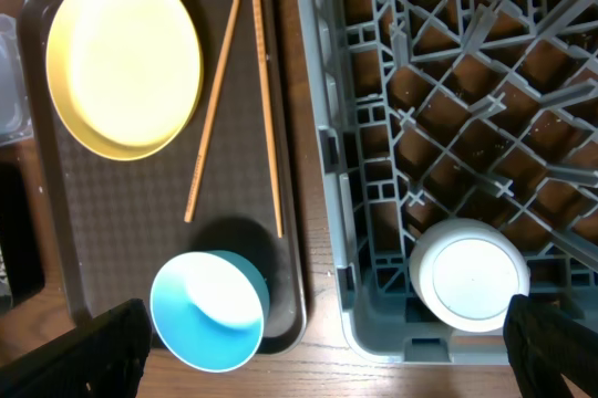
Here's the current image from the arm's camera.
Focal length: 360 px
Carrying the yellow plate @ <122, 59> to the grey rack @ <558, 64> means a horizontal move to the right in the frame.
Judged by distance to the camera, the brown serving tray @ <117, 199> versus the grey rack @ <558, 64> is farther.
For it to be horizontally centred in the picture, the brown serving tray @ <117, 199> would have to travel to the right.
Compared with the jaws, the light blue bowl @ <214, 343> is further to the left in the image.
